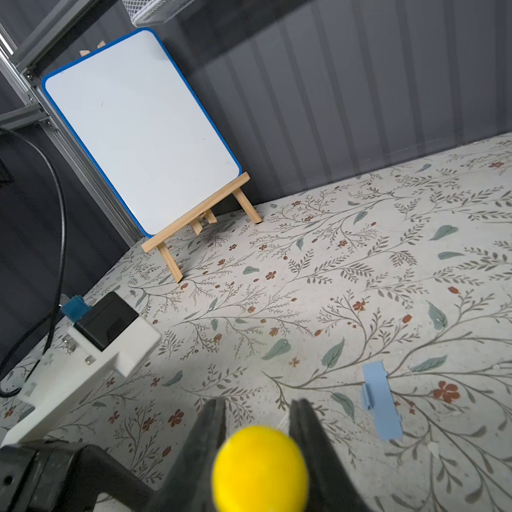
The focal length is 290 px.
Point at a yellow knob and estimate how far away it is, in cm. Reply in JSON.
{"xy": [260, 470], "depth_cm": 5.6}
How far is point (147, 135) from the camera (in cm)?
50.9
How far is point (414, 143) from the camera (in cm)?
50.4
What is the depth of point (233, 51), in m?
0.528
